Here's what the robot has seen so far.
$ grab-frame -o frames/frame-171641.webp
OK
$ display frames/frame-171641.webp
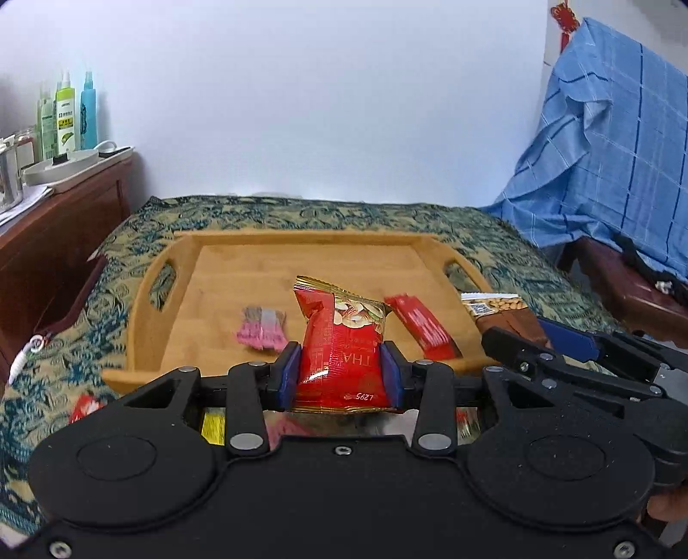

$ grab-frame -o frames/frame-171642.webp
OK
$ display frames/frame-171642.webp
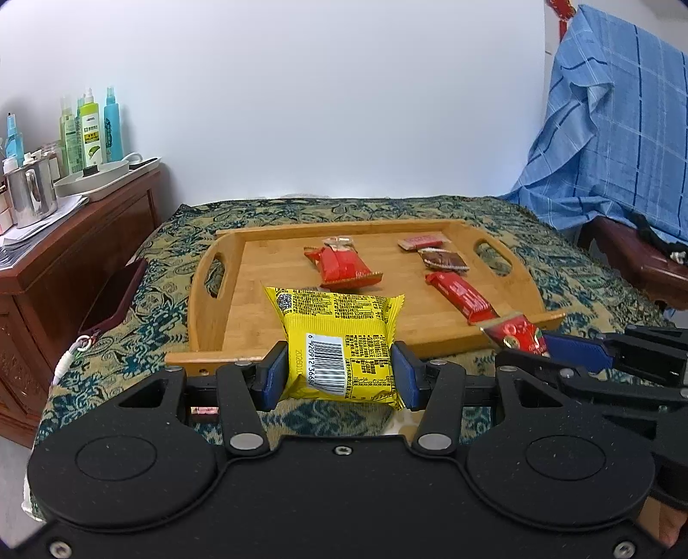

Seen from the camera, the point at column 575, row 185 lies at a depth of six hundred ninety millimetres.
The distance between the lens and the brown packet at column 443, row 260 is three hundred seventy millimetres.
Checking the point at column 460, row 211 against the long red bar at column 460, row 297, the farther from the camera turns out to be the point at column 460, row 211.
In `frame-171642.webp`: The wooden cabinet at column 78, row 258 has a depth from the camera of three hundred twenty-eight millimetres.
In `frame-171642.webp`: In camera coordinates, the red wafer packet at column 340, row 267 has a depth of three hundred twenty-three millimetres.
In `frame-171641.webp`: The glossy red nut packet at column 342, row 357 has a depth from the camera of one hundred forty millimetres.
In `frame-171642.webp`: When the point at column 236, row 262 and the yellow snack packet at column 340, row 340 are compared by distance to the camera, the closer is the yellow snack packet at column 340, row 340.
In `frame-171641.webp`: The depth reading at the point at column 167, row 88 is five hundred forty-four millimetres.
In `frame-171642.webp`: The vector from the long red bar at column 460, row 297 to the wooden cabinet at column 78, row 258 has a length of four hundred eighty-two millimetres.
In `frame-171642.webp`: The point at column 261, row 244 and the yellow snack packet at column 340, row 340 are three hundred twelve millimetres apart.
